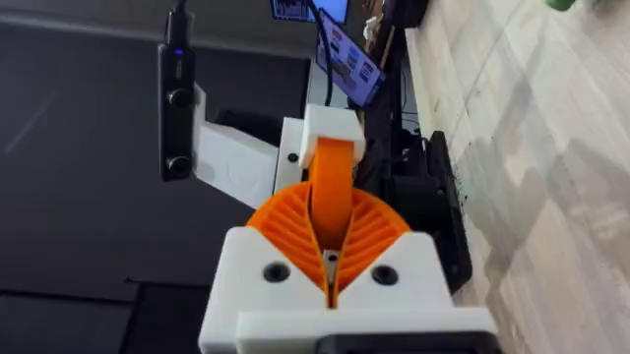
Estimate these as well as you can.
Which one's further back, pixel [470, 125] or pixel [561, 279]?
pixel [470, 125]

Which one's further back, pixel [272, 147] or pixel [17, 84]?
pixel [17, 84]

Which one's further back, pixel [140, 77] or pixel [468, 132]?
pixel [140, 77]

